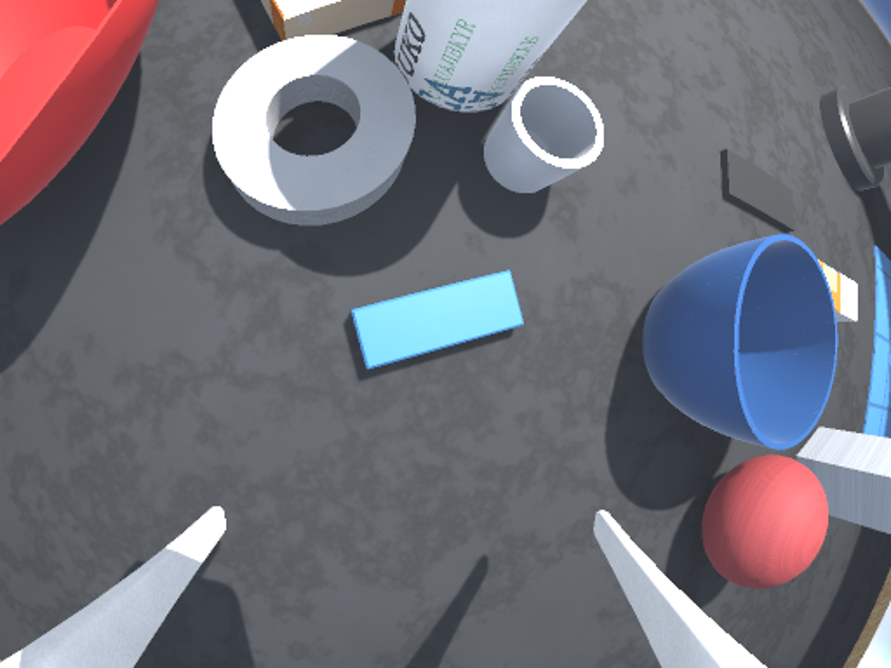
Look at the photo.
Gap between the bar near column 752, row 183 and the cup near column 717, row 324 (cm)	5.0 cm
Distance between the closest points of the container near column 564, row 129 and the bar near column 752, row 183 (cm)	10.4 cm
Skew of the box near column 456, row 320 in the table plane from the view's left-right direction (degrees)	15°
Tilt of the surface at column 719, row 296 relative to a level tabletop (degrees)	89°
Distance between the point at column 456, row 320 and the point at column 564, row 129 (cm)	8.4 cm
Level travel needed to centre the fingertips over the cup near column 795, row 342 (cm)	14.7 cm
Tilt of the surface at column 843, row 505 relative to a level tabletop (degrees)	90°
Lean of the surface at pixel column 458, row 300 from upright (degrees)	90°
